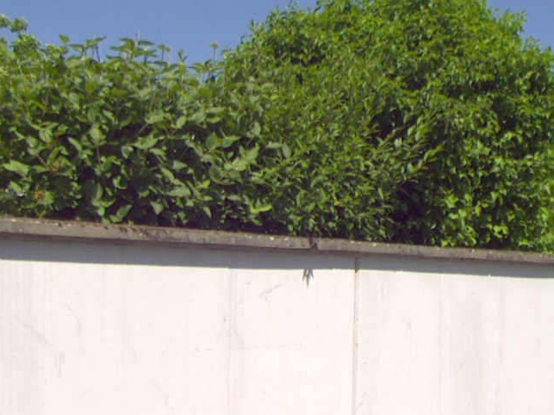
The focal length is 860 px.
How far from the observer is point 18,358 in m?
3.32

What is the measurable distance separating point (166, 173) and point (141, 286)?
26.6 inches

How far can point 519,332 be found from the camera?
6.03m

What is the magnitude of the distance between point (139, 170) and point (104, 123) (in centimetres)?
27

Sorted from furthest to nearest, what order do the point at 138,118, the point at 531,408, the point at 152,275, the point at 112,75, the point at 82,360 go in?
the point at 531,408, the point at 112,75, the point at 138,118, the point at 152,275, the point at 82,360

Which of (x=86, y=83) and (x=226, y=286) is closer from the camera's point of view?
(x=86, y=83)

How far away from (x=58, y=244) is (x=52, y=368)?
1.62 ft

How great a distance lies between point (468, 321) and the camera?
219 inches

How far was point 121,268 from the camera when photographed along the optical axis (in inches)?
146

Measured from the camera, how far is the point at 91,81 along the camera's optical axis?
4117 millimetres

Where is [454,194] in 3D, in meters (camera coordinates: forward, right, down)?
(6.43, 1.28, -0.08)

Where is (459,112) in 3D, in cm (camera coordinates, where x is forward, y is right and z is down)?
(572, 116, -58)

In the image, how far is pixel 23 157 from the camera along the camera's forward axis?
404 cm

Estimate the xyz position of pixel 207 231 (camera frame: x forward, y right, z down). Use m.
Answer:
(3.98, -0.33, 0.11)

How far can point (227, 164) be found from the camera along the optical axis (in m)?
4.17

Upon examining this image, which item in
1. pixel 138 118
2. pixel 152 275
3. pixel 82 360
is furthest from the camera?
pixel 138 118

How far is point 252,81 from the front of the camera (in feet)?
14.6

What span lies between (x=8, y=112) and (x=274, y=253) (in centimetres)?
147

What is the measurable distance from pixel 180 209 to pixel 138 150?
371mm

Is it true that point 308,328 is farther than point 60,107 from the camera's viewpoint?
Yes

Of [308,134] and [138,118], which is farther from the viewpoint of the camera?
[308,134]

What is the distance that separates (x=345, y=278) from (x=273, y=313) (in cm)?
59

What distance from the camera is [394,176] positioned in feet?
19.1
